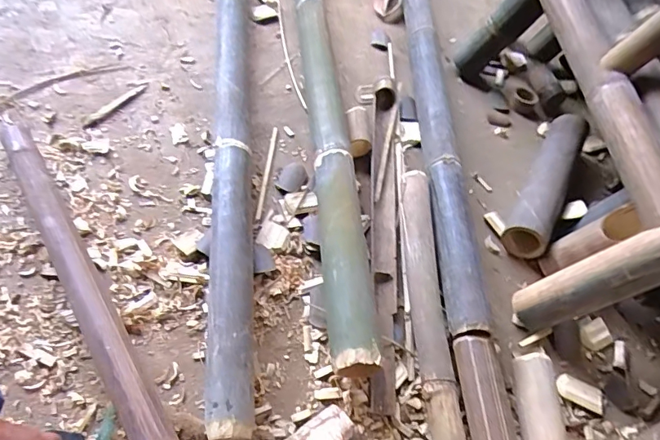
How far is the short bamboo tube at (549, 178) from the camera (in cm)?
86.8
